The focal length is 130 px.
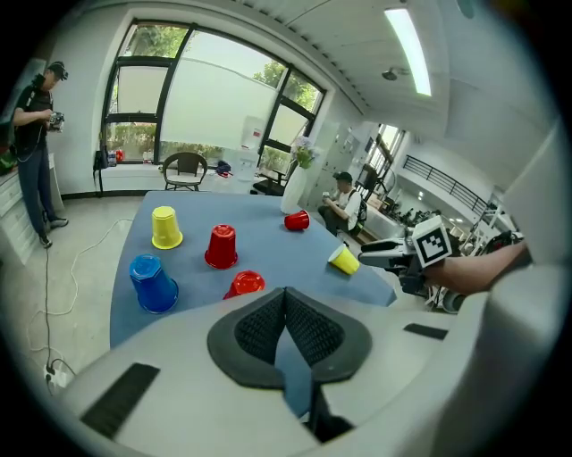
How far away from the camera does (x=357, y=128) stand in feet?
9.102

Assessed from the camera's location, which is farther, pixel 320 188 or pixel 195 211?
pixel 320 188

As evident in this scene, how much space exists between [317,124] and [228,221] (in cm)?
295.9

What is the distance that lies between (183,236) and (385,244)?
1.699 feet

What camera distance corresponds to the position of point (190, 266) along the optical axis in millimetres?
243

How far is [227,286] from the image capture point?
0.788ft

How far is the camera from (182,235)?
301mm

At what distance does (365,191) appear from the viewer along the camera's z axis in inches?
151.01

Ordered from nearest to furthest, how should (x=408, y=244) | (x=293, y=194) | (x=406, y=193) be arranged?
(x=408, y=244), (x=293, y=194), (x=406, y=193)

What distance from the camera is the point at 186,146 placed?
1.635m

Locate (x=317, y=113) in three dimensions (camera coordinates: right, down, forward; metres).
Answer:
(0.716, -2.333, 2.341)

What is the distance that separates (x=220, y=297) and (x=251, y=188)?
1.954 metres

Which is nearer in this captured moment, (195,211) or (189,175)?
(195,211)

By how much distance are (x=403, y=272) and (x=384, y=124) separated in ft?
12.637

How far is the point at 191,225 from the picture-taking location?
1.121 feet

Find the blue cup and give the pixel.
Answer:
[151,282]

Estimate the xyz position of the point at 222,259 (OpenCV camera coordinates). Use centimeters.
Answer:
(-12.8, 7.5, 26.5)

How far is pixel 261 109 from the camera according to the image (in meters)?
1.873
